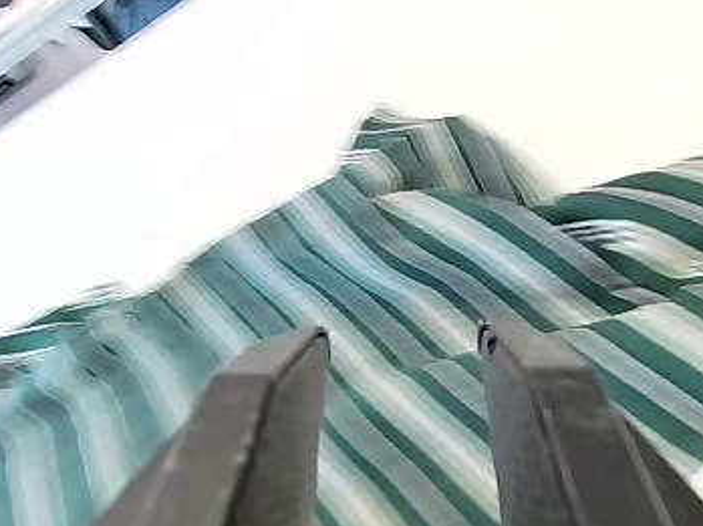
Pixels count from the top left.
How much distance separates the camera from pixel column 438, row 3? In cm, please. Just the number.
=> 47.0
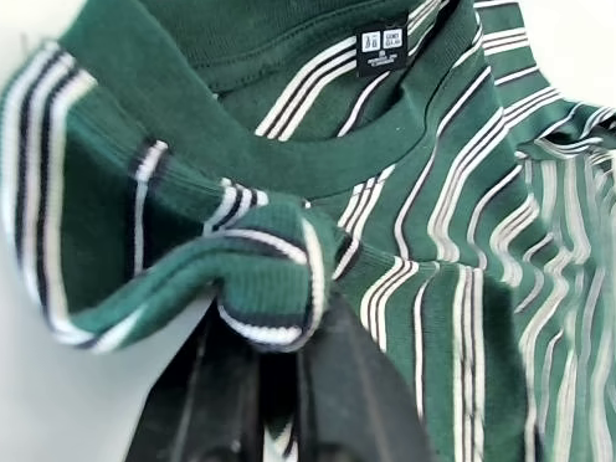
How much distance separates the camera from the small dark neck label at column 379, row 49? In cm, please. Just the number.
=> 14.5
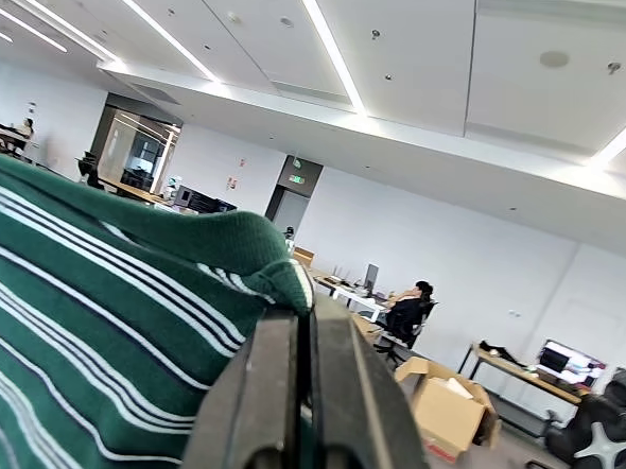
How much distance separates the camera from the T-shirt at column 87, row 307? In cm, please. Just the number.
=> 12.2
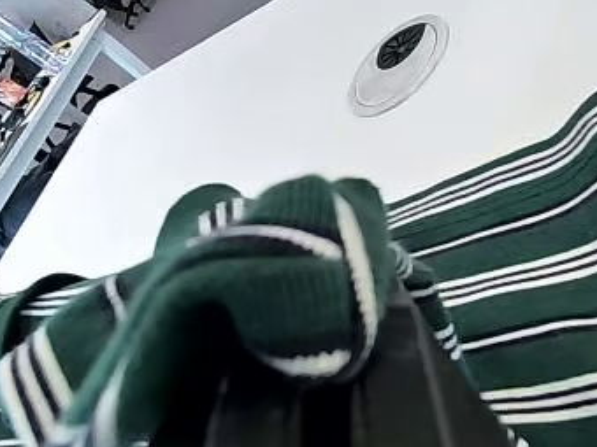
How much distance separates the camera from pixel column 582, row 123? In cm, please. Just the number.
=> 20.3
